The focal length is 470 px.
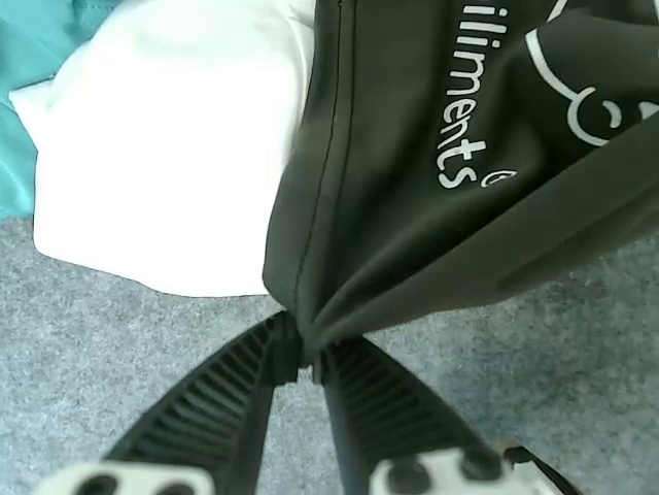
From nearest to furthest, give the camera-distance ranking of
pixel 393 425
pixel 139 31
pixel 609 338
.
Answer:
pixel 393 425, pixel 139 31, pixel 609 338

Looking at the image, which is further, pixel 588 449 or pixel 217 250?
pixel 588 449

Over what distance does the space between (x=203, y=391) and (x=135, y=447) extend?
0.02m

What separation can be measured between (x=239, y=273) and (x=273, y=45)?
0.08 metres

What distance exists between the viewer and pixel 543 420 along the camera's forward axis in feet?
0.79

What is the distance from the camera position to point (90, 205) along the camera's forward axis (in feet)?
0.53

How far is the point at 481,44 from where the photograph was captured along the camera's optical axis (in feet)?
0.48

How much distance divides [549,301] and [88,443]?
0.824 feet

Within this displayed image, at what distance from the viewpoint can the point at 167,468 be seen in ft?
0.26

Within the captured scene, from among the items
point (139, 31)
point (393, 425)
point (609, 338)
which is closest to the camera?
point (393, 425)

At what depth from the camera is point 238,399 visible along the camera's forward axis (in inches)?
3.84

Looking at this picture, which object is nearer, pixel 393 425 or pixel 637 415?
pixel 393 425

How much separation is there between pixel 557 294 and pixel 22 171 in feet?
0.79

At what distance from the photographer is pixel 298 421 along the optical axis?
224 mm

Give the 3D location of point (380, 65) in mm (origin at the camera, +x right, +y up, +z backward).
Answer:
(18, 54, -143)

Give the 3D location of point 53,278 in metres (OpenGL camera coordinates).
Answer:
(-0.128, -0.017, -0.226)

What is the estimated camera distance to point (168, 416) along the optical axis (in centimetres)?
9.2

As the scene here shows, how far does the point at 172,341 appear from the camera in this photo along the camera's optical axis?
0.23 meters

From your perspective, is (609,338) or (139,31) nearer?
(139,31)

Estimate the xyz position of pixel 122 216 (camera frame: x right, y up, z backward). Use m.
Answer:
(-0.068, 0.010, -0.161)

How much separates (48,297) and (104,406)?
0.214ft

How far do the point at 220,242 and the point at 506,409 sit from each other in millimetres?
173

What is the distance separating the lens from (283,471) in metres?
0.23
